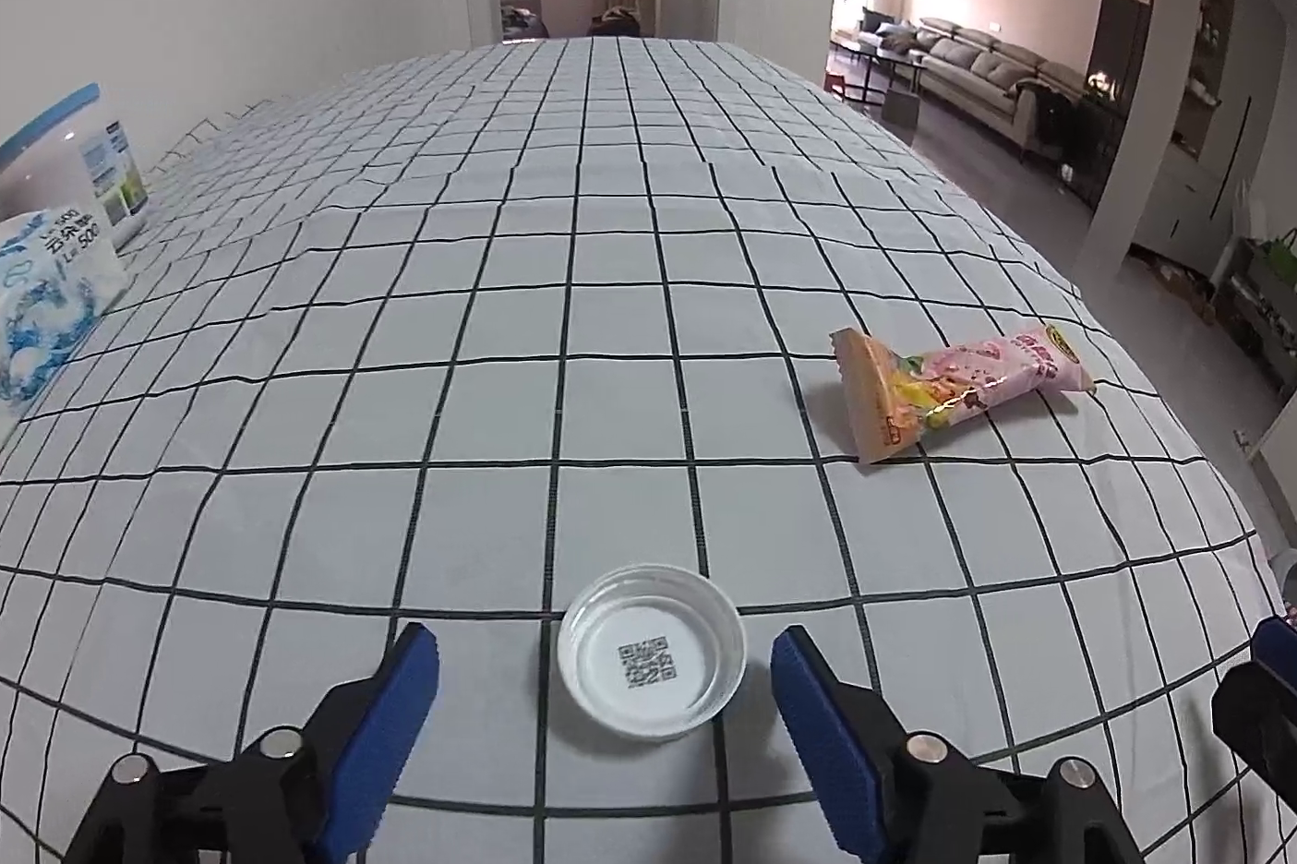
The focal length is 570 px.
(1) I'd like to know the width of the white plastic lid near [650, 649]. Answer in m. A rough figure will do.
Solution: Around 0.04 metres, I'd say.
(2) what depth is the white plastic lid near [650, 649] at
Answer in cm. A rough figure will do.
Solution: I'd say 13 centimetres.
